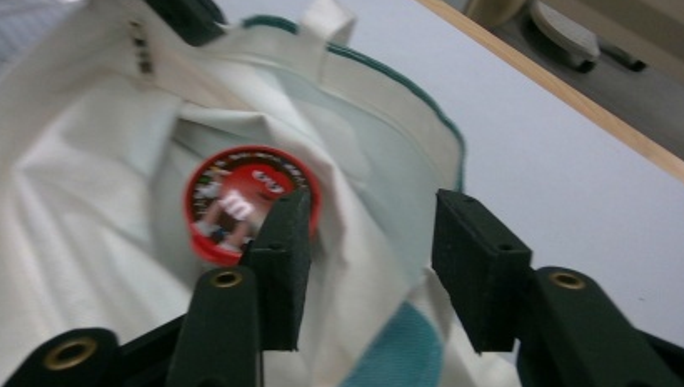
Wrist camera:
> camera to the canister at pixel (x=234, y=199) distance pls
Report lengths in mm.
about 167 millimetres
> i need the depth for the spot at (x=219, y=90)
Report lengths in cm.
about 23.4 centimetres
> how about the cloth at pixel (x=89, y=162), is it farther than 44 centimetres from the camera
nope
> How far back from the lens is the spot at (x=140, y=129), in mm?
about 226 millimetres
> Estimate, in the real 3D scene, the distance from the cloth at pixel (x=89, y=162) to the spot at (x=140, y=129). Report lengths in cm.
about 3.6 centimetres
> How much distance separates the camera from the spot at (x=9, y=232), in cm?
about 18.3 centimetres
